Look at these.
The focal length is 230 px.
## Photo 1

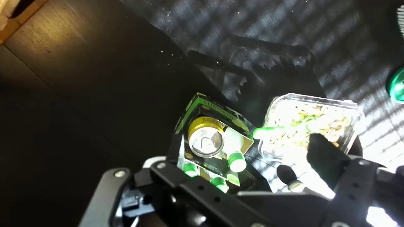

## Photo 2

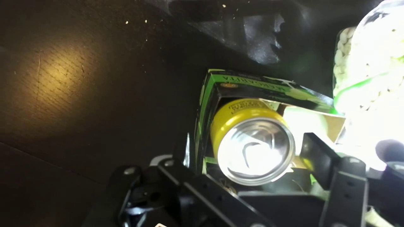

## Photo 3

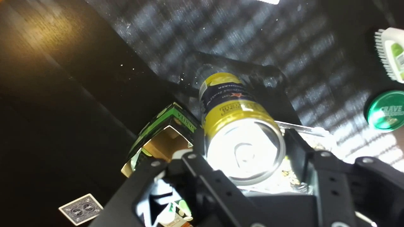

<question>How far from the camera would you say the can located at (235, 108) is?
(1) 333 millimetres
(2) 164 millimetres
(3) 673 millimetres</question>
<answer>2</answer>
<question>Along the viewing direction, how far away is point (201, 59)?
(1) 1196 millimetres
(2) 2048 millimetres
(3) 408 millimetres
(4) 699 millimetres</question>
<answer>3</answer>
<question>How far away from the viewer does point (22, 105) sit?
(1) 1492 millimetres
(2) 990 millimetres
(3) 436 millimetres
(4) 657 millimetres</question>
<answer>3</answer>
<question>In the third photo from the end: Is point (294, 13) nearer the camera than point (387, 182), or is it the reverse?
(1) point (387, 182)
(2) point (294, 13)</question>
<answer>1</answer>
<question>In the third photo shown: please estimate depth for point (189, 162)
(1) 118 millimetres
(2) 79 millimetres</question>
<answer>1</answer>
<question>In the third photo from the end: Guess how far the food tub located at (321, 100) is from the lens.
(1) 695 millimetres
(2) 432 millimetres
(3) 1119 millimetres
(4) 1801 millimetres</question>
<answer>2</answer>
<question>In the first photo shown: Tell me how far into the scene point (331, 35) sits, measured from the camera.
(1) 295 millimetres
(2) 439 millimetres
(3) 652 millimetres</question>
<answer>2</answer>
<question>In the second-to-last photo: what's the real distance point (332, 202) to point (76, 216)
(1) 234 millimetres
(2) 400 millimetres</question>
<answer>2</answer>
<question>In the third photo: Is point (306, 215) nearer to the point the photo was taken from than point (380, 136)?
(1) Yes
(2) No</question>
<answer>1</answer>
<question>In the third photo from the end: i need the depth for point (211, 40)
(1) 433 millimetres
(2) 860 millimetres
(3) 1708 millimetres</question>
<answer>1</answer>
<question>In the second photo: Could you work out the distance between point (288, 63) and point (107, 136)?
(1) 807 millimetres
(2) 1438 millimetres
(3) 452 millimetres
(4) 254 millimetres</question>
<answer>4</answer>
